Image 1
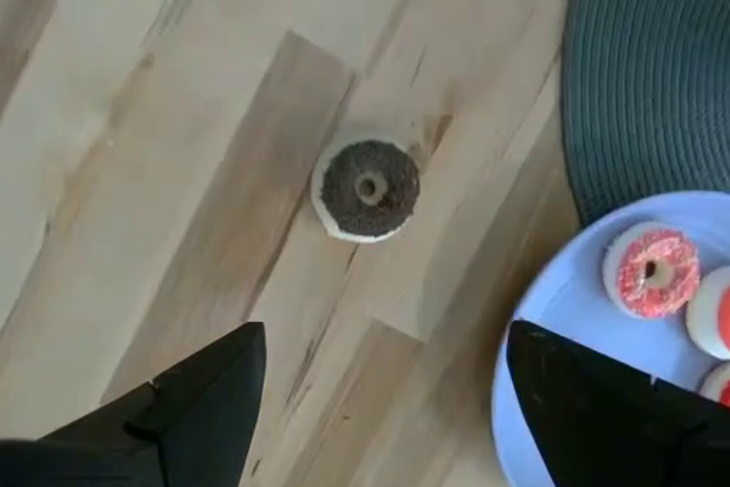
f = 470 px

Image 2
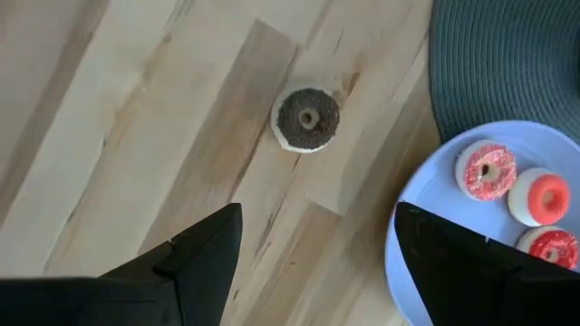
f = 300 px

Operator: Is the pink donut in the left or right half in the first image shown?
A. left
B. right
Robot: B. right
